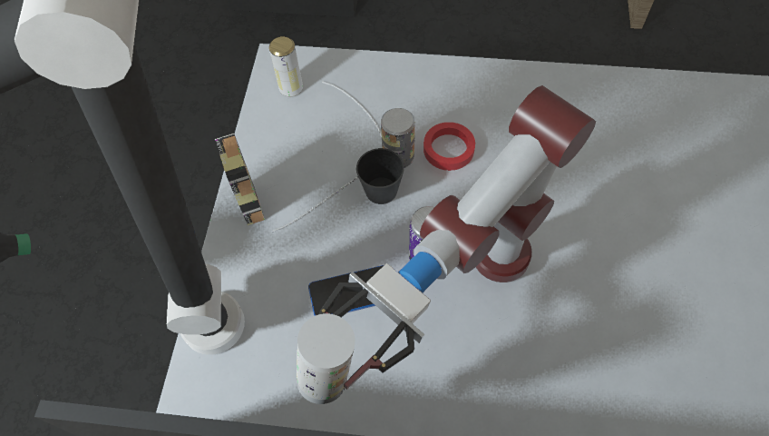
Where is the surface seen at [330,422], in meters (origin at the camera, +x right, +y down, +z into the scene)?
(-0.090, 0.341, 1.068)

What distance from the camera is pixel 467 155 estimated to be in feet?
4.26

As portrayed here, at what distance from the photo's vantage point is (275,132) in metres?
1.37

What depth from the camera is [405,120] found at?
1.22 m

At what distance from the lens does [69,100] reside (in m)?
2.38

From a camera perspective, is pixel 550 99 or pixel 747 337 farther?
pixel 747 337

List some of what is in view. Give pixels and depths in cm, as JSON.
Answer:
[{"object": "can", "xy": [286, 66], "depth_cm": 133.2}]

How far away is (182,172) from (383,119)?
1.21m

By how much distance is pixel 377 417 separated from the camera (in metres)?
1.07

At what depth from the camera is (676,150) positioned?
1.32m

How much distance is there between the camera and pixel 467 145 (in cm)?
132.6

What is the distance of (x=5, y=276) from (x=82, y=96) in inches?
68.73

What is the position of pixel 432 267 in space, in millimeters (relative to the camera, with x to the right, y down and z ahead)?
(67, 70, 905)

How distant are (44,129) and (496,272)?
1891 mm

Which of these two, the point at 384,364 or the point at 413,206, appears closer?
the point at 384,364

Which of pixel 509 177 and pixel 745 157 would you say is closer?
pixel 509 177

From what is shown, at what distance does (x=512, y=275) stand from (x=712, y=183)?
0.47 m

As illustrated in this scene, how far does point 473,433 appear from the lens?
1053 mm
